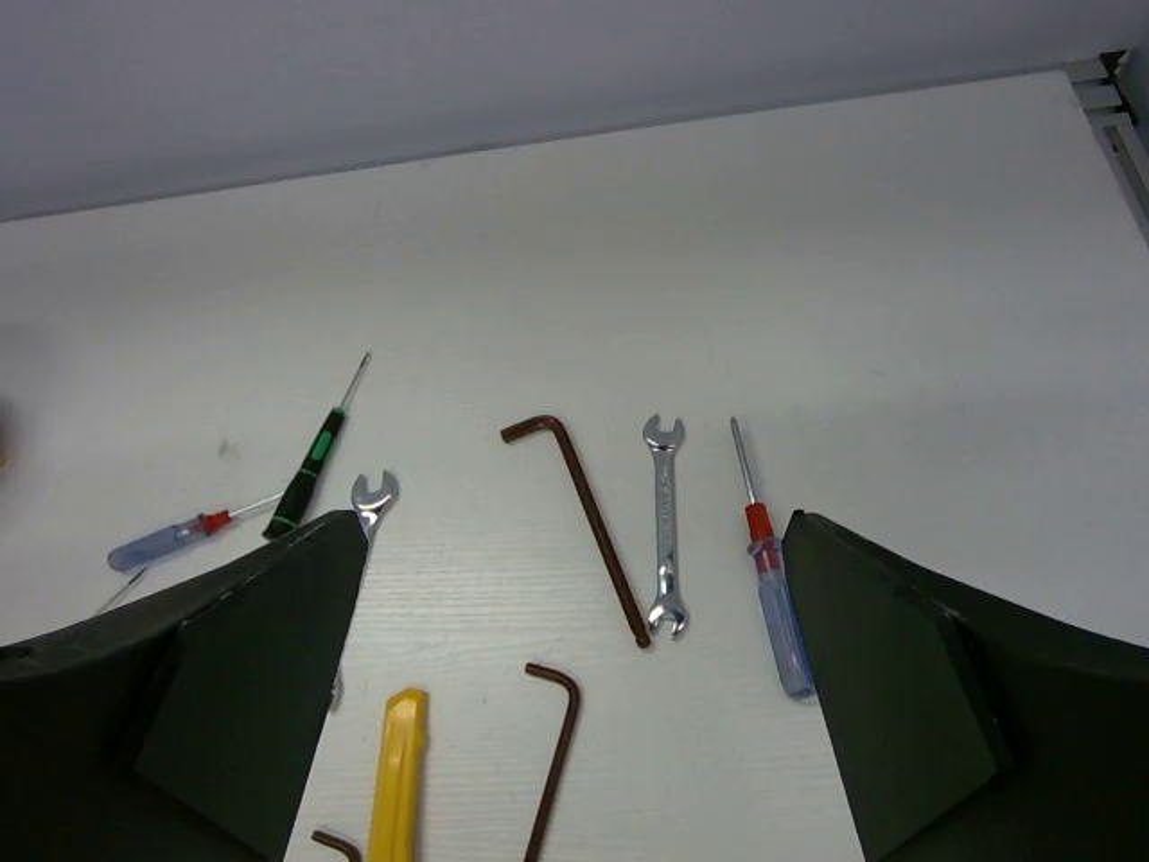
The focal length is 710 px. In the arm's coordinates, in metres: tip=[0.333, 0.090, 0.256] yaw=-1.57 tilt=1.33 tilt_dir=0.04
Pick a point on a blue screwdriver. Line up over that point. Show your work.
Blue screwdriver: at (776, 611)
Where the gripper would land: (658, 685)
Gap right in the image ≈ 0.063 m
Gap up in the image ≈ 0.033 m
Image right, in the arm's axes = (cos(yaw), sin(yaw)) = (cos(-1.57), sin(-1.57)) = (0.001, -1.000)
Image up, in the arm's axes = (-sin(yaw), cos(yaw)) = (1.000, 0.001)
Move = gap right × image right + gap up × image up = 0.063 × (0.001, -1.000) + 0.033 × (1.000, 0.001) = (0.033, -0.063) m
New position = tip + move = (0.333, 0.090) + (0.033, -0.063) = (0.366, 0.027) m
Distance to move = √(0.033² + (-0.063)²) = 0.071 m
Lined up before moving (within 0.02 m)? 0.071 ≥ 0.02, so no
